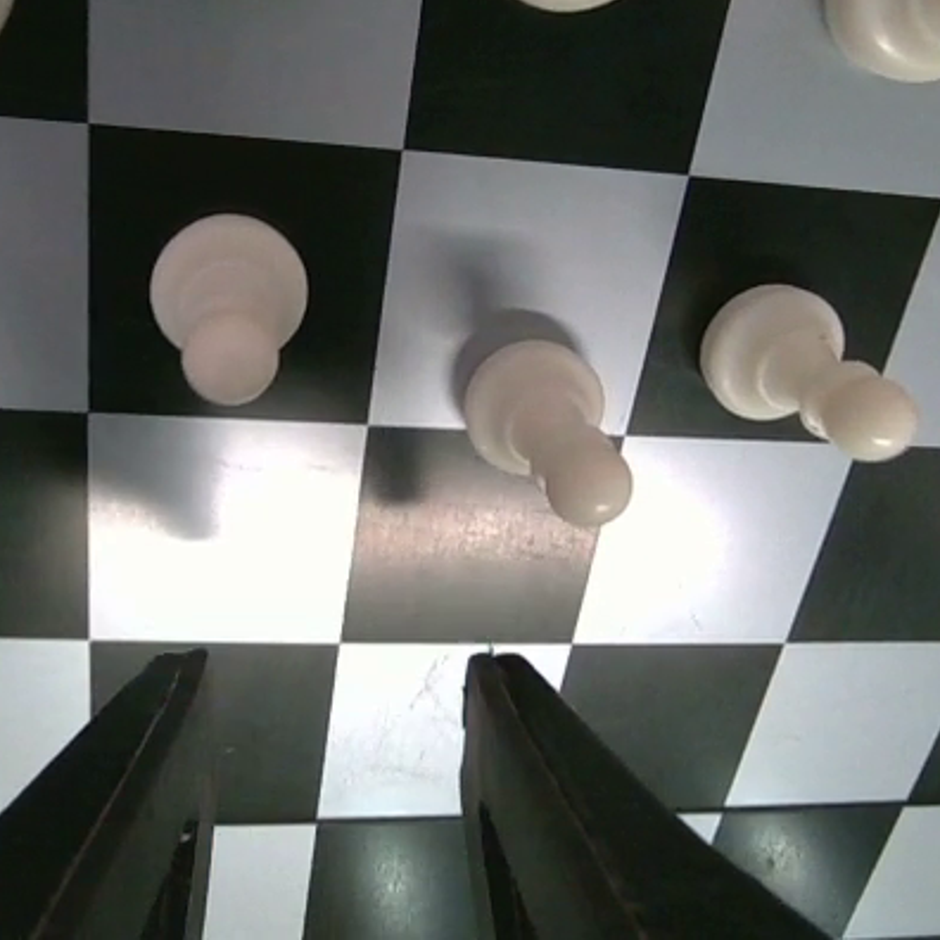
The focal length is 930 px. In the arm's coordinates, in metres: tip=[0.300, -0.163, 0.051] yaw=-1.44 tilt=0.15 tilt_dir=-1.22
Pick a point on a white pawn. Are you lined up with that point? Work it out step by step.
White pawn: at (775, 347)
Spot straight below the gripper: (317, 582)
Gap right in the image: about 0.050 m
Gap up in the image: about 0.032 m
Image right, in the arm's axes = (cos(yaw), sin(yaw)) = (cos(-1.44), sin(-1.44)) = (0.130, -0.991)
Image up, in the arm's axes = (-sin(yaw), cos(yaw)) = (0.991, 0.130)
Move = gap right * image right + gap up * image up = 0.050 * (0.130, -0.991) + 0.032 * (0.991, 0.130) = (0.038, -0.045) m
Goal = tip + move = (0.300, -0.163) + (0.038, -0.045) = (0.338, -0.208) m
Distance to move = sqrt(0.038^2 + (-0.045)^2) = 0.059 m
Lined up (within 0.02 m)? 0.059 >= 0.02, so no
